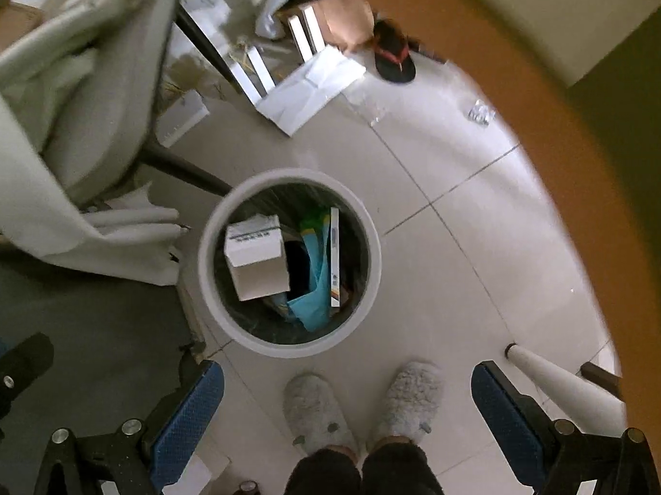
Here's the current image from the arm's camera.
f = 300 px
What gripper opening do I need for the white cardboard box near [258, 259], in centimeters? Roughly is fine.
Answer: Maybe 7cm.
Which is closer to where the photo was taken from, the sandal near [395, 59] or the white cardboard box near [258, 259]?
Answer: The white cardboard box.
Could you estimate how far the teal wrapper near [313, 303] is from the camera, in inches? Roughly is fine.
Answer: Roughly 15in from the viewpoint.
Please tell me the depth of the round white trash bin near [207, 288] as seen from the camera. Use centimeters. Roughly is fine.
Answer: Roughly 37cm from the viewpoint.
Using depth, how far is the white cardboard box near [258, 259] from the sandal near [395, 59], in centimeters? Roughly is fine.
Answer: roughly 58cm
